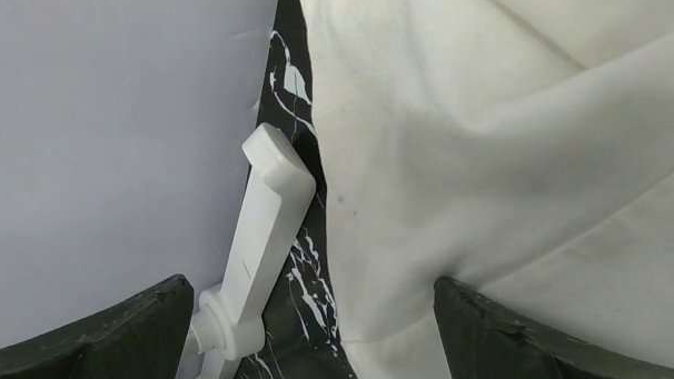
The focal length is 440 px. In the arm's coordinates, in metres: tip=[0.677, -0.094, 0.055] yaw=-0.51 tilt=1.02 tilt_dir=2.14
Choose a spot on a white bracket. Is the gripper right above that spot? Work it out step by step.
White bracket: pixel (227, 325)
Going straight down, the gripper lands at: (376, 265)
Error right in the picture ≈ -0.132 m
Error up in the picture ≈ -0.108 m
Picture right, in the arm's axes = (cos(yaw), sin(yaw)) = (cos(-0.51), sin(-0.51)) = (0.873, -0.488)
Picture up, in the arm's axes = (-sin(yaw), cos(yaw)) = (0.488, 0.873)
Move = error right × picture right + error up × picture up = -0.132 × (0.873, -0.488) + (-0.108) × (0.488, 0.873) = (-0.168, -0.030) m
Target = tip + move = (0.677, -0.094) + (-0.168, -0.030) = (0.509, -0.124) m
Length of the move = √((-0.168)² + (-0.030)²) = 0.171 m
Lined up (within 0.02 m)? 0.171 ≥ 0.02, so no
